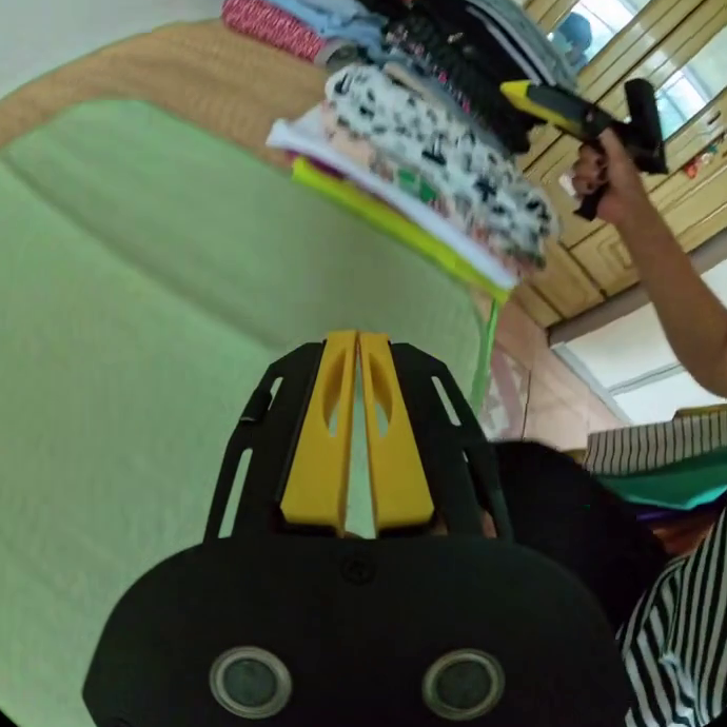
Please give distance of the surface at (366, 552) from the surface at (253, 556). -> ~2.2 centimetres
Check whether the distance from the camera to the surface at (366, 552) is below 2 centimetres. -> No
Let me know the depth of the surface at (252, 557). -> ~4.9 centimetres
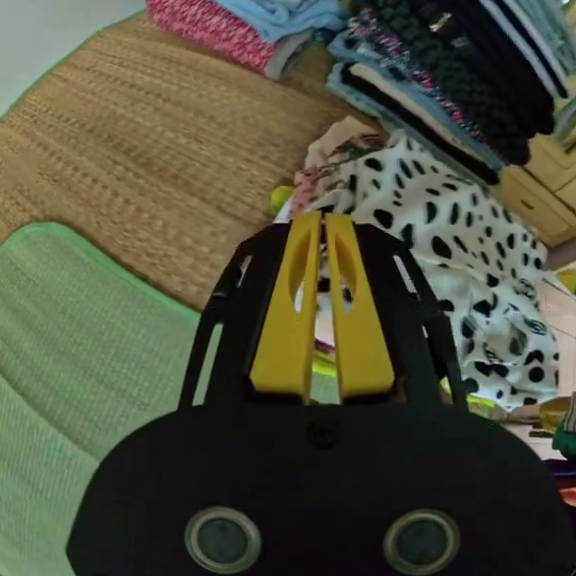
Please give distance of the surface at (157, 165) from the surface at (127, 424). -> ~30.1 centimetres
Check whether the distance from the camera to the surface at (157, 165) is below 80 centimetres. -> Yes
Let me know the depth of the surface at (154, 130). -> ~32.2 centimetres
